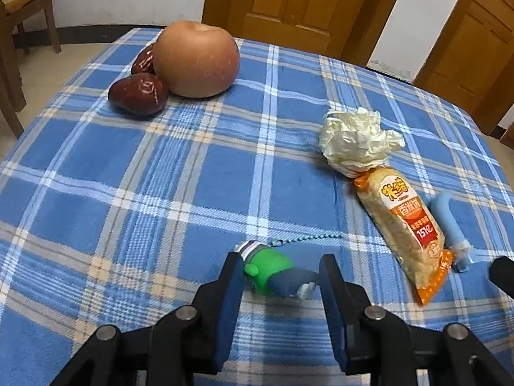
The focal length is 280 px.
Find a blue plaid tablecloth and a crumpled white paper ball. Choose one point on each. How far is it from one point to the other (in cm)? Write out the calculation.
Blue plaid tablecloth: pixel (109, 207), depth ~ 14.3 cm
Crumpled white paper ball: pixel (357, 138), depth ~ 17.1 cm
Offset in the image plane ~ 15.9 cm
Depth offset = 17.1 - 14.3 = 2.8 cm
Total distance = sqrt(offset in the image plane**2 + depth offset**2) = sqrt(15.9**2 + 2.8**2) = 16.1 cm
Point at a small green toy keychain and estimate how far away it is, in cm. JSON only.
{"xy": [276, 276], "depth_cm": 11.4}
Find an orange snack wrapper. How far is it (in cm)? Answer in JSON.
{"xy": [406, 233], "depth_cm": 16.5}
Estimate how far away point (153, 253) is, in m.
0.136
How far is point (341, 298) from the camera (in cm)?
8.4
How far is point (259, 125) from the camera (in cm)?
22.1
